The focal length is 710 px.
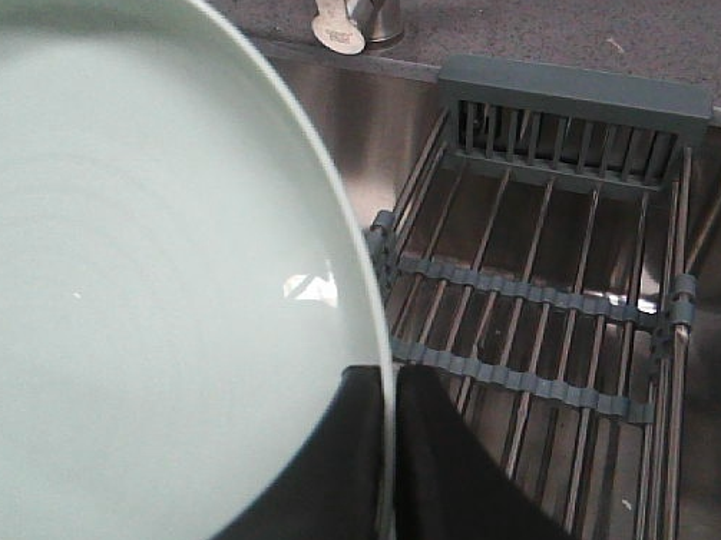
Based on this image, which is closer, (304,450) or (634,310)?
(304,450)

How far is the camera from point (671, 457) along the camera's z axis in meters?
0.325

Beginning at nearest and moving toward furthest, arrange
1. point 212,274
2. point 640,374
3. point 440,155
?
point 212,274, point 640,374, point 440,155

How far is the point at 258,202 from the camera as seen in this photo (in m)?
0.151

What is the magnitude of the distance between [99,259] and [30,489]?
5.1cm

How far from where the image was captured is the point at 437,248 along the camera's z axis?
51.4 centimetres

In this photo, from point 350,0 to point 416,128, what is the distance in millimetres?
124

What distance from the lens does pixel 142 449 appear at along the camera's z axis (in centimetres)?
15.6

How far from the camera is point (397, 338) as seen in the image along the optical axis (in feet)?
1.484

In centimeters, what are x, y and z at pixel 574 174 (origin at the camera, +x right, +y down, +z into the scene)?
(16.4, -7.4, 54.1)

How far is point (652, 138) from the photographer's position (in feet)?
1.660

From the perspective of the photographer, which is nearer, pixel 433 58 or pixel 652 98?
pixel 652 98

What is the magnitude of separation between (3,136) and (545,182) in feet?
1.465

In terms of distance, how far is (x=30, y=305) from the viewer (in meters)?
0.165

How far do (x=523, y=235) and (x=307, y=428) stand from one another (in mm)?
400

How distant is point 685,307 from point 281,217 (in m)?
0.299

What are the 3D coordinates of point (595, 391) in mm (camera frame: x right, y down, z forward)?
(138, 71, 418)

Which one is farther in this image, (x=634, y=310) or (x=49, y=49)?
(x=634, y=310)

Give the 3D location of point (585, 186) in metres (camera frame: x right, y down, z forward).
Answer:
(0.173, -0.064, 0.543)

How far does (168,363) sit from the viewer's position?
0.155 meters

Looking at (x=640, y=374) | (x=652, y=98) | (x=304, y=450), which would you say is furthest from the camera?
(x=652, y=98)

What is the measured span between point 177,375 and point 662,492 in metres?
0.254

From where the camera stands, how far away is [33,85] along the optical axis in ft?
0.550
